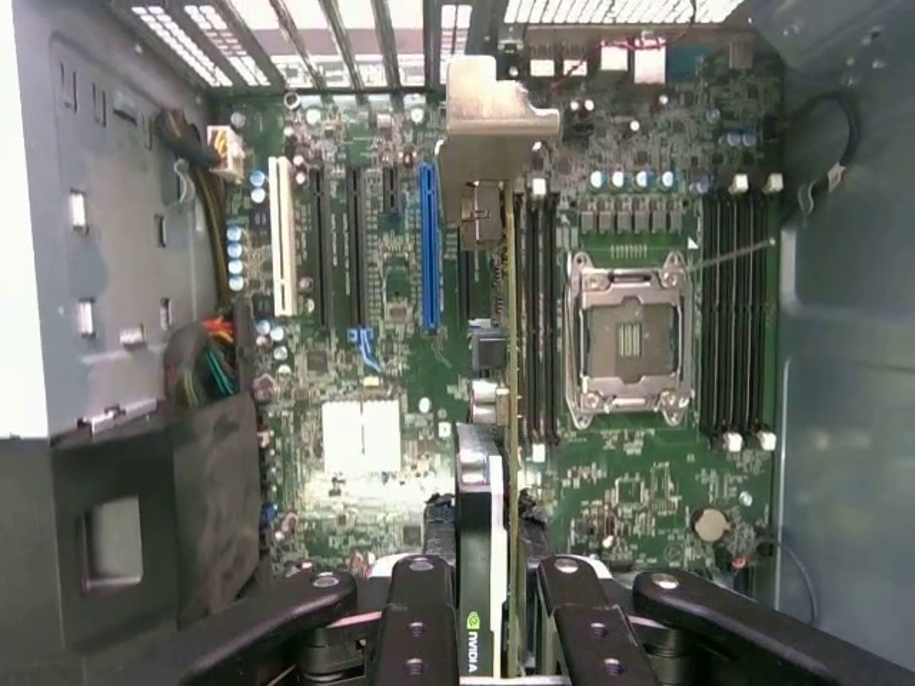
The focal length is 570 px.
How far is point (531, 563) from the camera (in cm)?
11.7
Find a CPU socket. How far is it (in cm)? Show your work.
Position in the image: (626, 349)
Edge pixels: (627, 270), (629, 412)
Span in pixels = √((629 − 627)² + (412 − 270)²) = 142 px
True span ≈ 8.4 cm
Depth = focal length × true span / span in pixels = 570 × 8.4 / 142 = 33.7 cm
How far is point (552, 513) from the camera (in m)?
0.340
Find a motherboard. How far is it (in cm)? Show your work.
Position in the image: (646, 213)
Edge pixels: (255, 316), (774, 308)
Span in pixels = √((774 − 255)² + (316 − 308)²) = 519 px
True span ≈ 30.4 cm
Depth = focal length × true span / span in pixels = 570 × 30.4 / 519 = 33.4 cm
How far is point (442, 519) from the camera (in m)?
0.142
